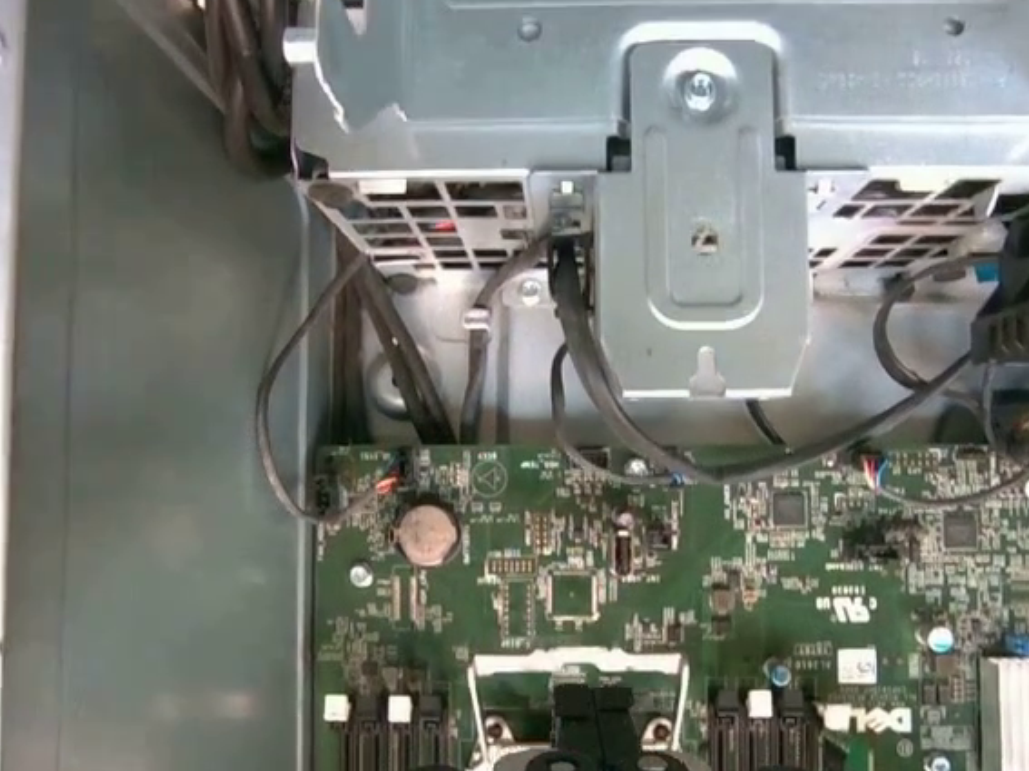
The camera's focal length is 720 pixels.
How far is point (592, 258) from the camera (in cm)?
17.7
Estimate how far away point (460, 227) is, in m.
0.211
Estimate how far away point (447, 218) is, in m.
0.203
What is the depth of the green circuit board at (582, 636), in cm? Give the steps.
True span ≈ 22.7 cm
Edges: (314, 621), (979, 660)
Apparent span = √((979 - 314)² + (660 - 621)²) = 666 px
Depth = focal length × true span / apparent span = 720 × 22.7 / 666 = 24.5 cm
